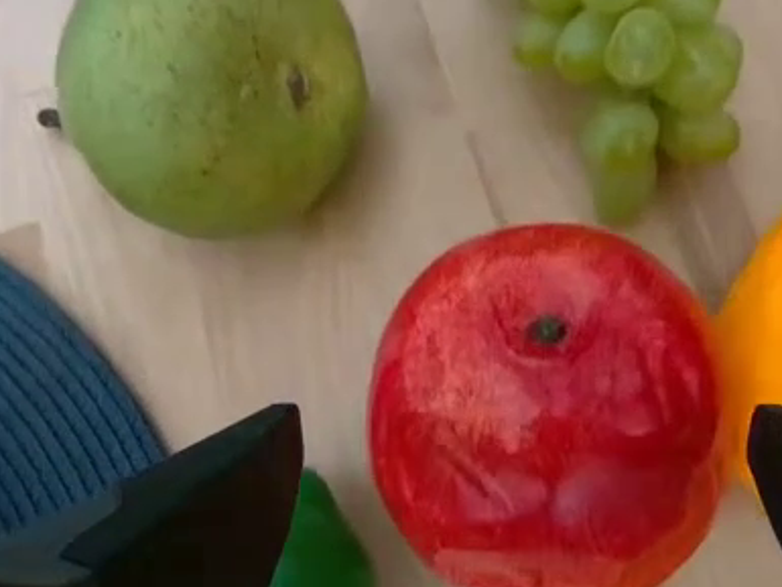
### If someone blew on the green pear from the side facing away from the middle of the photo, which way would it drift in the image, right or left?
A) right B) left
A)

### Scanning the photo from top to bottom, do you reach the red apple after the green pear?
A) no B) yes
B)

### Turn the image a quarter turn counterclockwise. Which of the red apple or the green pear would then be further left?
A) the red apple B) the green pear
B)

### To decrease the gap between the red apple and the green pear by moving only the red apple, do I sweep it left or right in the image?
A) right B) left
B)

